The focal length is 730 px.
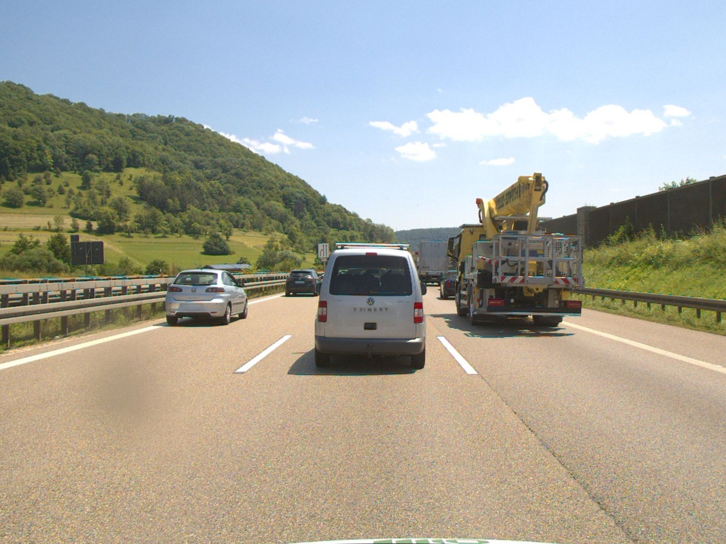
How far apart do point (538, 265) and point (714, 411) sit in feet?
38.9

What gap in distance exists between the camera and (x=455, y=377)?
1036 cm

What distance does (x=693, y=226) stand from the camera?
3730 cm

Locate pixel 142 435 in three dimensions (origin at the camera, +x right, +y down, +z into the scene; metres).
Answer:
(-2.02, 1.43, 6.83)

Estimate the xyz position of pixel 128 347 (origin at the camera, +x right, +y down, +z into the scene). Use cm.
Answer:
(-448, 138, 1420)

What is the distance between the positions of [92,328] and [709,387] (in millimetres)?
14761

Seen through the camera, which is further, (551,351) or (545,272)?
(545,272)

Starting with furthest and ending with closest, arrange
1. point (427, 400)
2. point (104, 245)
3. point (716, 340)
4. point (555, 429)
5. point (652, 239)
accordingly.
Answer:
point (104, 245) → point (652, 239) → point (716, 340) → point (427, 400) → point (555, 429)

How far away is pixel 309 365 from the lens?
1157 cm

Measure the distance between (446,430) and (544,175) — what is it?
39.9 feet

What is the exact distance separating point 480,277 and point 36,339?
10618mm

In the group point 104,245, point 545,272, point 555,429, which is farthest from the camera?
point 104,245

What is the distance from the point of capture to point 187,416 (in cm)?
771

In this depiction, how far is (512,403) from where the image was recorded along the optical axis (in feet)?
27.5

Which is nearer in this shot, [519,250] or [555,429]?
[555,429]

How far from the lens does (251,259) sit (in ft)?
145

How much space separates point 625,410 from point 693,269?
24999 mm

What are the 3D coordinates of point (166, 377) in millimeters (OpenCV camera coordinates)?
(-2756, 1412, 10425)

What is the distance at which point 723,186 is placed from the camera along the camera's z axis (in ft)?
112

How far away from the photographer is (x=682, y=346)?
14.6 metres

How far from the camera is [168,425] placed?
23.5ft

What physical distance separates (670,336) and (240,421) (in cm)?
1268

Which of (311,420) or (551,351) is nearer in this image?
(311,420)
